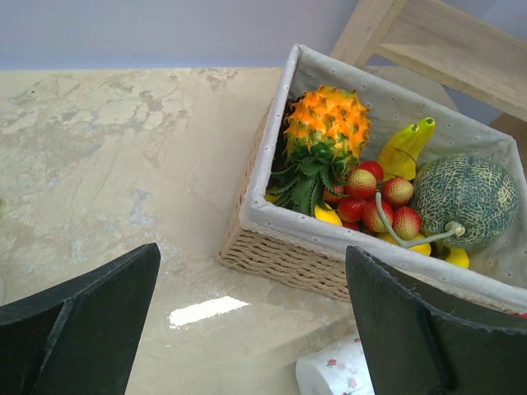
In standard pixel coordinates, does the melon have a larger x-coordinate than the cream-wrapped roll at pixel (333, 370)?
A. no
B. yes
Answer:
B
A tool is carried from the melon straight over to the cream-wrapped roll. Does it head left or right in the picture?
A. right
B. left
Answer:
B
